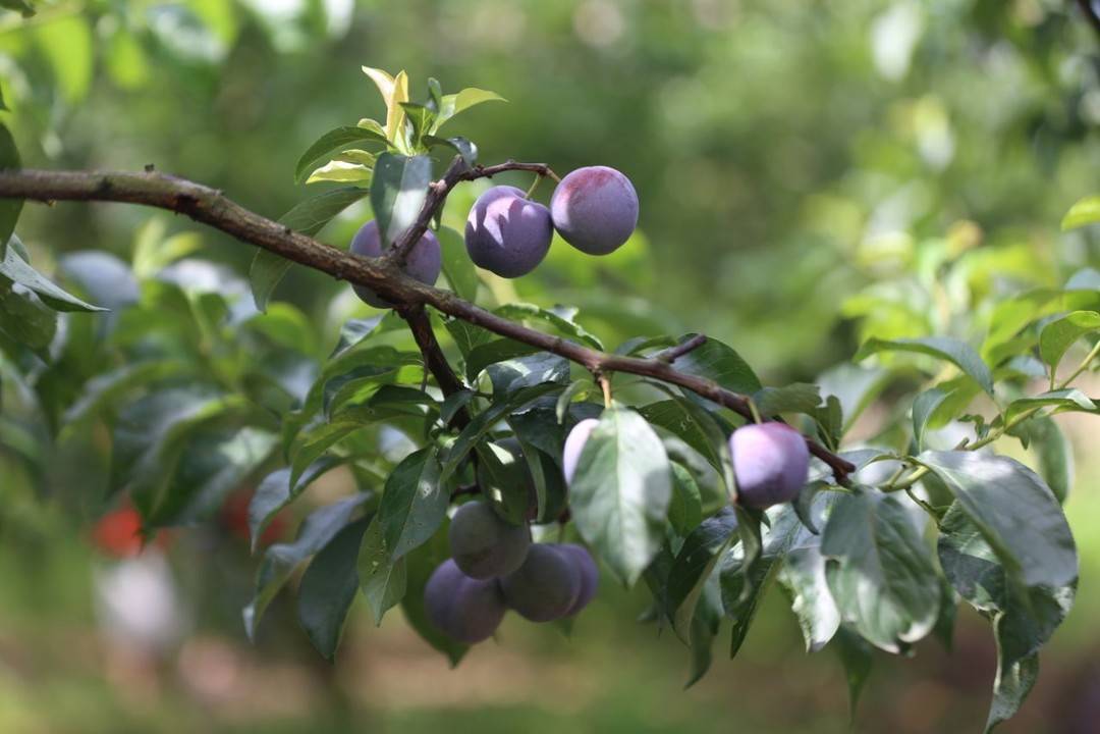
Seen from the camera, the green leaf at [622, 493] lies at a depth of 0.69 metres.
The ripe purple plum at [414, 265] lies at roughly 0.80 metres from the camera.
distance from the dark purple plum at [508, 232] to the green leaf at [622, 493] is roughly 0.17 metres
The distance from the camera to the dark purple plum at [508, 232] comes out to 0.81 metres.
